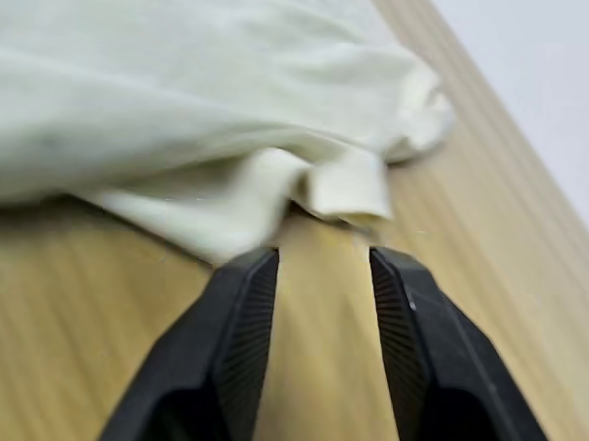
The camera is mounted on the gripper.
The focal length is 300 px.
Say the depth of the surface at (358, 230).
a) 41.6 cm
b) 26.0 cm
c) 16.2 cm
c)
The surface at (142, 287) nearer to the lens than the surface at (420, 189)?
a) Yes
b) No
a)
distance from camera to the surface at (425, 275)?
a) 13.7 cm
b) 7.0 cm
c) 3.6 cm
b)
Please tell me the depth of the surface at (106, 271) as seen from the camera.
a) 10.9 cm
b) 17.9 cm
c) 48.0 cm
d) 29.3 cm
a)
